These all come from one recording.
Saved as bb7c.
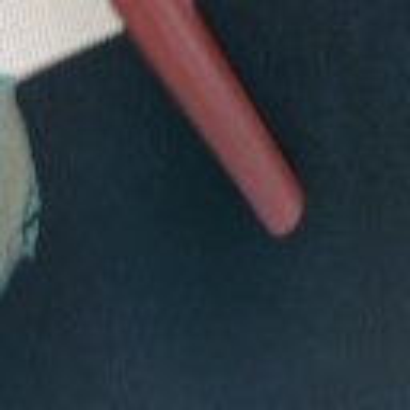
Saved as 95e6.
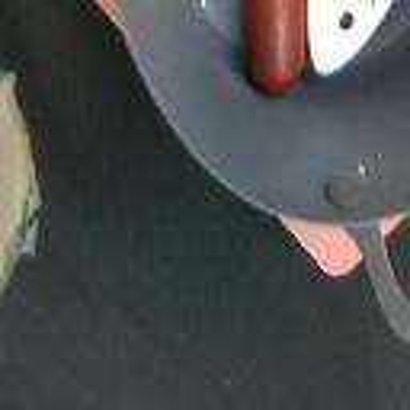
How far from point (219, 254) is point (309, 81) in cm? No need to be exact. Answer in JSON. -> {"result_cm": 9}
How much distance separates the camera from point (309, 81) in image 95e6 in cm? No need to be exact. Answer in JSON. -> {"result_cm": 15}
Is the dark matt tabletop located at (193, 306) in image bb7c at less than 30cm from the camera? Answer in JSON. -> {"result": true}
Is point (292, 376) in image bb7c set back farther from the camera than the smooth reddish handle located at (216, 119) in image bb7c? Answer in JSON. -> {"result": true}
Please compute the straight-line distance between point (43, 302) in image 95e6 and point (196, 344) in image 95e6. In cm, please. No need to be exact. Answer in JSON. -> {"result_cm": 9}
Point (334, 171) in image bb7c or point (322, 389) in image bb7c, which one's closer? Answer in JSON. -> {"result": "point (334, 171) in image bb7c"}
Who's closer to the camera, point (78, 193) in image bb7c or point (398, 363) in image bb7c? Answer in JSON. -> {"result": "point (78, 193) in image bb7c"}
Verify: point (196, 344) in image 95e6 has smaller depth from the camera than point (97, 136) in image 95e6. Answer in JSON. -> {"result": false}
